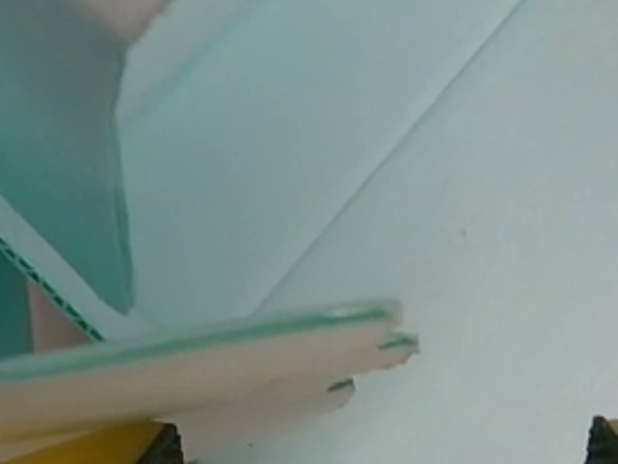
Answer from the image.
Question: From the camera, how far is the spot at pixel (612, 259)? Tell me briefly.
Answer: From where the picture was taken, the spot at pixel (612, 259) is about 7.0in away.

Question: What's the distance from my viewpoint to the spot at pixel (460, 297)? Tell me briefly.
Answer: From the viewpoint of this photo, the spot at pixel (460, 297) is 6.8in away.

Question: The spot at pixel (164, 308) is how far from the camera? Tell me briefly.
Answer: The range from the camera to the spot at pixel (164, 308) is 6.4in.

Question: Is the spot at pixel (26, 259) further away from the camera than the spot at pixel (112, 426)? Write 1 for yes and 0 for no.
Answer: 1

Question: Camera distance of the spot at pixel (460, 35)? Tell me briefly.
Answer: The spot at pixel (460, 35) has a depth from the camera of 7.1in.

